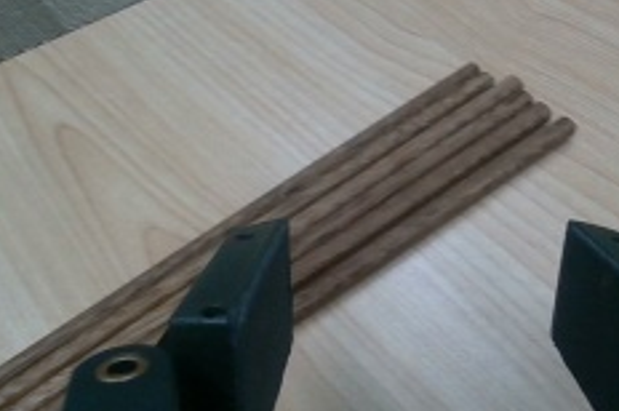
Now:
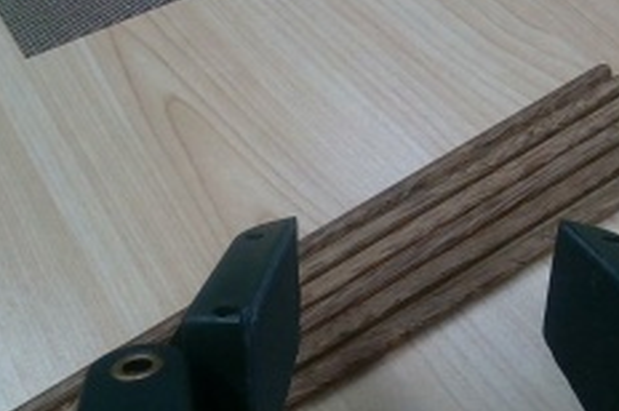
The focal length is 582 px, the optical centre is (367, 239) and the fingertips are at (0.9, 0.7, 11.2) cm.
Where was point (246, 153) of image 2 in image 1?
[134, 172]
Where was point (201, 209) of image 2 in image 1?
[89, 228]
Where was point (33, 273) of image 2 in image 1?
out of view
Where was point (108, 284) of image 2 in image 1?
out of view
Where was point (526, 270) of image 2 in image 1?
[398, 259]
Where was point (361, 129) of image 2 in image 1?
[244, 140]
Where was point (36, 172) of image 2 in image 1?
out of view
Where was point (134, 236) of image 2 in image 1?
[23, 258]
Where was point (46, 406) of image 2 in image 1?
out of view
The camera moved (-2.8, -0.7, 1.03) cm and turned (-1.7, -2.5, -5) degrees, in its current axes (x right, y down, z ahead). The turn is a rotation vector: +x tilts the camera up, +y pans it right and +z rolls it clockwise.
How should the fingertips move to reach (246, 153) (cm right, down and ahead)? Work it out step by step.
In image 1: (134, 172)
Lens distortion: small
Corrected for the turn = (134, 172) rotated by (1.7, 2.5, 5) degrees = (169, 137)
Shift in x = 169 - 246 = -77 px
Pixels from centre = 169 - 367 = -198 px
Depth = (focal length * move right - pixels from centre * move ahead) / shift = (582 * (-2.8) - (-198) * 1.03) / (-77) = (-1629.6 - (-203.94)) / (-77) = -1425.66 / (-77) = 18.5 cm
Right of the camera = (x - centre x) * depth / focal length = (246 - 367) * 18.5 / 582 = -3.8 cm
Down from the camera = (y - centre y) * depth / focal length = (153 - 239) * 18.5 / 582 = -2.7 cm
From the fingertips = (right, down, depth) - fingertips = (-3.8, -2.7, 18.5) - (0.9, 0.7, 11.2) = (-4.7, -3.4, 7.3) cm
Would closing now pinch that exact spot? no
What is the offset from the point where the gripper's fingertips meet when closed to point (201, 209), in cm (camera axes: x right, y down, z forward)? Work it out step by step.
In image 1: (89, 228)
Lens distortion: small
Corrected for the turn = (89, 228) rotated by (1.7, 2.5, 5) degrees = (122, 188)
Shift in x = 122 - 201 = -79 px
Pixels from centre = 122 - 367 = -245 px
Depth = (focal length * move right - pixels from centre * move ahead) / shift = (582 * (-2.8) - (-245) * 1.03) / (-79) = (-1629.6 - (-252.35)) / (-79) = -1377.25 / (-79) = 17.4 cm
Right of the camera = (x - centre x) * depth / focal length = (201 - 367) * 17.4 / 582 = -5.0 cm
Down from the camera = (y - centre y) * depth / focal length = (209 - 239) * 17.4 / 582 = -0.9 cm
From the fingertips = (right, down, depth) - fingertips = (-5.0, -0.9, 17.4) - (0.9, 0.7, 11.2) = (-5.9, -1.6, 6.2) cm
Would closing now pinch that exact spot? no
